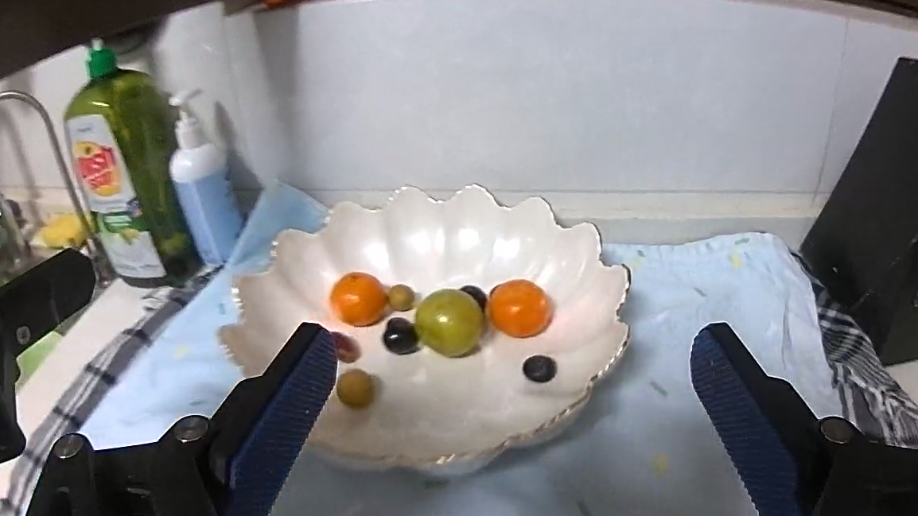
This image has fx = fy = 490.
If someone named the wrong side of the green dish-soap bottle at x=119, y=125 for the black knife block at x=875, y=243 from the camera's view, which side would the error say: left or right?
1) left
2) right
1)
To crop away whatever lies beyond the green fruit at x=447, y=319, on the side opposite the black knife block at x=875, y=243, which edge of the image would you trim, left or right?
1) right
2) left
2)
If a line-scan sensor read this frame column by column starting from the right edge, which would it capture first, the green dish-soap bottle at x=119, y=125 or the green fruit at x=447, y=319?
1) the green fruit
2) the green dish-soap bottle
1)
